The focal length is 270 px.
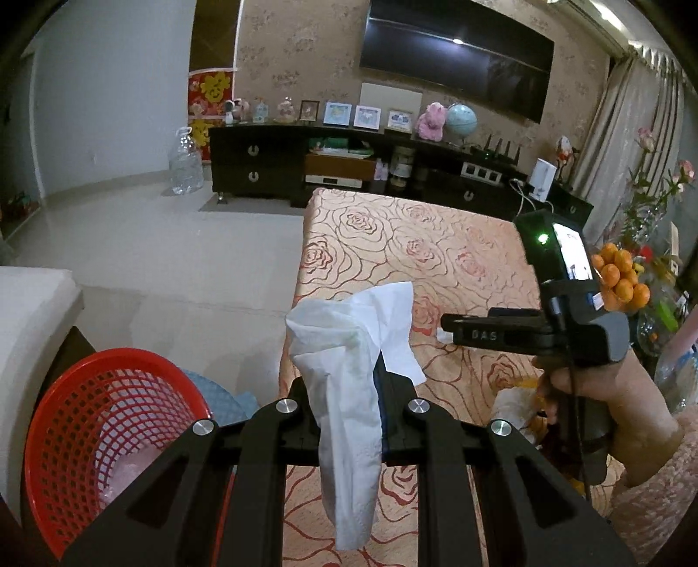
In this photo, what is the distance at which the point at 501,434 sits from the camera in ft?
0.202

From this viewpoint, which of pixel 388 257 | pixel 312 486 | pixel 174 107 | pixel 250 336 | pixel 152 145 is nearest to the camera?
pixel 312 486

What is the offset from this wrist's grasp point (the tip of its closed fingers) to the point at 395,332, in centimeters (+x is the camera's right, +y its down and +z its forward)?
(2.4, -1.3, 0.9)

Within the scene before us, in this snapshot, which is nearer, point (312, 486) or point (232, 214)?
point (312, 486)

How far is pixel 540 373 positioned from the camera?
0.272m

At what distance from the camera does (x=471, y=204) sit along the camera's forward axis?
128.1 centimetres

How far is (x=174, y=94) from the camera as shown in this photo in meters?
1.176

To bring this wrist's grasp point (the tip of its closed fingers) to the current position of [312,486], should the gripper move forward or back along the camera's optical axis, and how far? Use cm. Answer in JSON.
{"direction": "forward", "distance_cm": 3.7}

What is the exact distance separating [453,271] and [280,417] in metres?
0.390

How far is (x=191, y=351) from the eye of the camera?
674 mm

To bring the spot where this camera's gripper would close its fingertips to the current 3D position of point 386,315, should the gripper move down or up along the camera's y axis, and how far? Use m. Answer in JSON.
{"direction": "up", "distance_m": 0.022}

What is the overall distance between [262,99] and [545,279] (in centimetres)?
179.1

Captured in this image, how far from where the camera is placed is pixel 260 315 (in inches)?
32.26

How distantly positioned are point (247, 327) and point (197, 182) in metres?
1.282

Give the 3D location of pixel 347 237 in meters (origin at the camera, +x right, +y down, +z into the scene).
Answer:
(-0.002, -0.087, 0.438)

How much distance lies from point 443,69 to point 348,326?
67.77 inches

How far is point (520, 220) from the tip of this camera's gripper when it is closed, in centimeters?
15.6

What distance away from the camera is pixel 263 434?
0.214ft

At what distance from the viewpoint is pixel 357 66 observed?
1200 mm

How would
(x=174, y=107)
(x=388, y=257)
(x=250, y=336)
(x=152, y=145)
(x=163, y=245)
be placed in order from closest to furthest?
(x=388, y=257) < (x=250, y=336) < (x=163, y=245) < (x=174, y=107) < (x=152, y=145)

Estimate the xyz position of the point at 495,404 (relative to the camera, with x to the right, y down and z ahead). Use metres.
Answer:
(0.136, 0.107, 0.208)

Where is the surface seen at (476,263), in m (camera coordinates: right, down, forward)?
(0.224, -0.048, 0.439)

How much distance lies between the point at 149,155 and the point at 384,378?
7.621ft

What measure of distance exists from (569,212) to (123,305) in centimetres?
239.5

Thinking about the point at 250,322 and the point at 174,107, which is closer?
the point at 250,322

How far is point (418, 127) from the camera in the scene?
3.799ft
